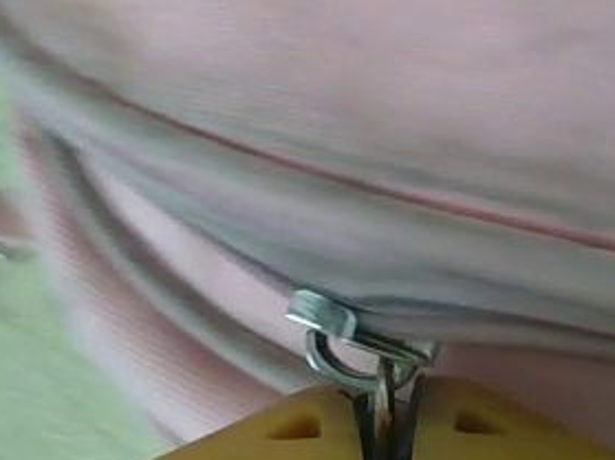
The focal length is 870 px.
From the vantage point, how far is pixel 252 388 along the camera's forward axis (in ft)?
0.36

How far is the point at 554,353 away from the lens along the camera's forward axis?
0.09 m

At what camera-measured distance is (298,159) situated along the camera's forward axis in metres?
0.09

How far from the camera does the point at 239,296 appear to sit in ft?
0.35

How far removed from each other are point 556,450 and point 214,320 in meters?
0.05

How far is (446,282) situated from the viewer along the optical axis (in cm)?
8.5

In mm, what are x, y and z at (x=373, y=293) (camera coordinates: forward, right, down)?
(91, 7, 6)

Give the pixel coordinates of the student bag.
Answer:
[572,34]

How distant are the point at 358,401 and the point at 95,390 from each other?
0.522 ft

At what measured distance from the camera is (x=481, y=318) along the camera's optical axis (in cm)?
8.6

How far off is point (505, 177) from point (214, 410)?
0.168 ft

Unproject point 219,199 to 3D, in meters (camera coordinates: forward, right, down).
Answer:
(0.098, -0.010, -0.004)

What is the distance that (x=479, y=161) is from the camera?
0.265 feet

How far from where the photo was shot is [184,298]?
0.370 feet
